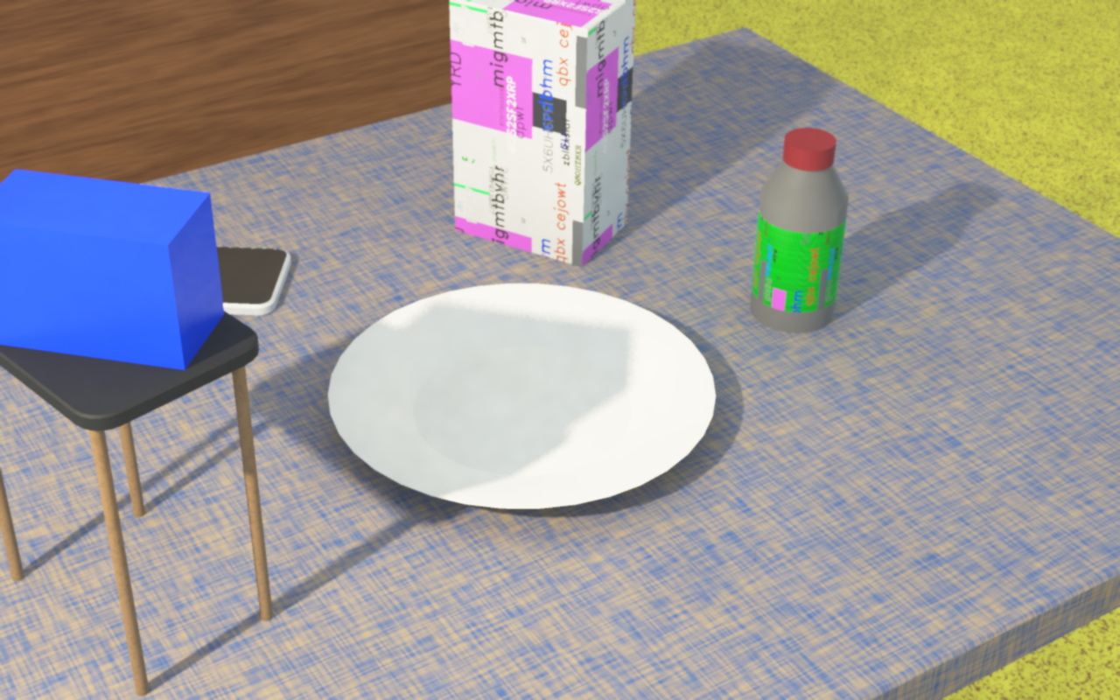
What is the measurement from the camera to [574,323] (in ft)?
3.320

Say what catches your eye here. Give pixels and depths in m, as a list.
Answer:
- bottle (800,236): 0.989 m

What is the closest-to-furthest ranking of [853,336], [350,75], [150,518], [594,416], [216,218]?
[150,518]
[594,416]
[853,336]
[216,218]
[350,75]

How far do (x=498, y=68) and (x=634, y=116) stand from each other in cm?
24.7

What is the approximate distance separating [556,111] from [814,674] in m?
0.405

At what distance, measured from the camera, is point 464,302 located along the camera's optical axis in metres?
1.020

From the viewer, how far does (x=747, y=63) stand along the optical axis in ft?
4.431

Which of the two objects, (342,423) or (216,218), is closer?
(342,423)

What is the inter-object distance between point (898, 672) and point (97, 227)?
0.413 metres

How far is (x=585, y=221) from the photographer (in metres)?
1.072

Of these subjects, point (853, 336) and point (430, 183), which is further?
point (430, 183)

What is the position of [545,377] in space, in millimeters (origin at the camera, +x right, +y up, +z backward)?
(-8, -16, -978)

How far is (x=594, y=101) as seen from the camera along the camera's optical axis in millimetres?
1032

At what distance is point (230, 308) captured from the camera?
1.031 meters

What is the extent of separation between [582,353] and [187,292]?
0.347 meters

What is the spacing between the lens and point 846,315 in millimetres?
1044

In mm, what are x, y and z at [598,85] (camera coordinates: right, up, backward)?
(23, 162, -1030)

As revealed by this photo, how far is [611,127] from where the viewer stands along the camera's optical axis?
41.95 inches
